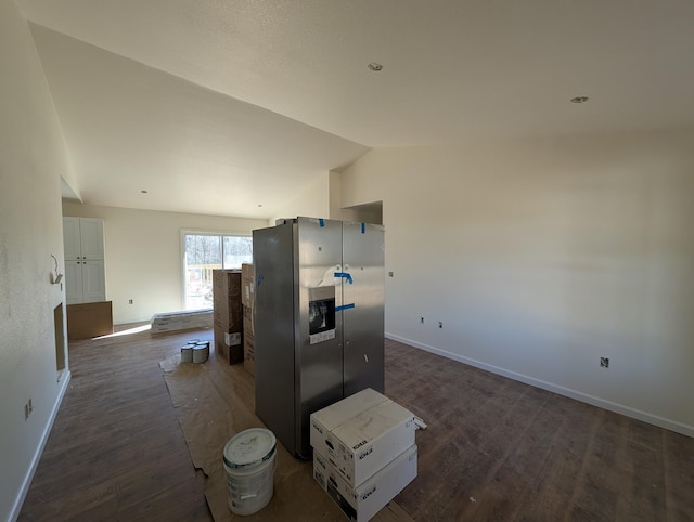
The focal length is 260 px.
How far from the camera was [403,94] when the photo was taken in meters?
2.27

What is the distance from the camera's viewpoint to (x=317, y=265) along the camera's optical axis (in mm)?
1961

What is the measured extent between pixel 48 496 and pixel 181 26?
3.14 metres

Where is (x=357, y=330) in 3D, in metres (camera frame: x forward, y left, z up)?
(2.26, -0.09, -0.60)

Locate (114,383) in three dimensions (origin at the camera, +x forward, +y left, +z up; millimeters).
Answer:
(3061, 2694, -1425)

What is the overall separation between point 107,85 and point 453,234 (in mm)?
4320

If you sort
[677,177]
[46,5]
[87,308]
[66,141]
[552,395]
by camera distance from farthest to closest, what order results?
[87,308], [66,141], [552,395], [677,177], [46,5]

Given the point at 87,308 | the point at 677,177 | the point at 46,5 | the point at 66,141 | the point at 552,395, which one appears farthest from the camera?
the point at 87,308

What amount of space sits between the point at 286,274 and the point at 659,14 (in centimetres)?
234

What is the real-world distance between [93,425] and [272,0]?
3515 mm

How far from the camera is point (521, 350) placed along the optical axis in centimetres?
314

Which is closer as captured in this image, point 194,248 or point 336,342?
point 336,342

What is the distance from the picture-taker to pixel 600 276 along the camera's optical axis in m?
2.62

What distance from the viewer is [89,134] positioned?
3410mm

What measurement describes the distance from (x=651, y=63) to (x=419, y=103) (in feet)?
4.71

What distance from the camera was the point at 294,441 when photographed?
1971 millimetres

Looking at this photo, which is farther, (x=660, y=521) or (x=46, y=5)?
(x=46, y=5)

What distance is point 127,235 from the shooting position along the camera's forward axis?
579cm

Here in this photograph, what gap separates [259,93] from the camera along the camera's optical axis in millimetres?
2533

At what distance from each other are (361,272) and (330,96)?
166 cm

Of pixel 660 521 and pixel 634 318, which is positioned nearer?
pixel 660 521

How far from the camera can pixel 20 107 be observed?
6.06 feet

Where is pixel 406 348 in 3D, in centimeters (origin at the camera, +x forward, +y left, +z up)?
(421, -94, -139)
